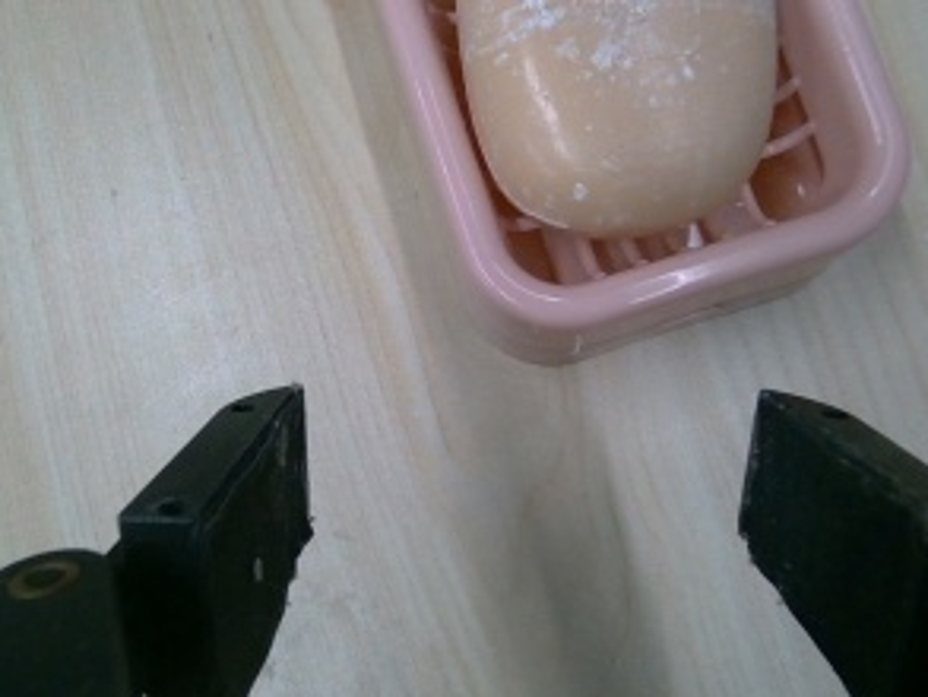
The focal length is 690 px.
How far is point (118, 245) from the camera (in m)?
0.165
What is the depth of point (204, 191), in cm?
16.5
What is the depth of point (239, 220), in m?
0.164
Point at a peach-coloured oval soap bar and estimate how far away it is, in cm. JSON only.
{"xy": [619, 87], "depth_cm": 11.5}
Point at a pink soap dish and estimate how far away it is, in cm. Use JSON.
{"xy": [574, 293], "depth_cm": 12.3}
